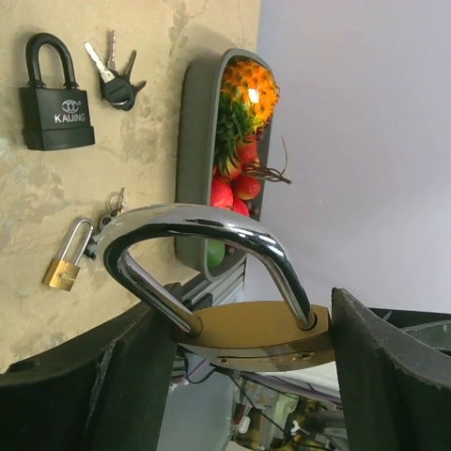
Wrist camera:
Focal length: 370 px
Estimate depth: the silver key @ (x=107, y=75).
~35.6 cm.
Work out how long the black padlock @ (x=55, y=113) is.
~8.8 cm.
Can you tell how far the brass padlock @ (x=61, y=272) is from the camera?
~34.5 cm.
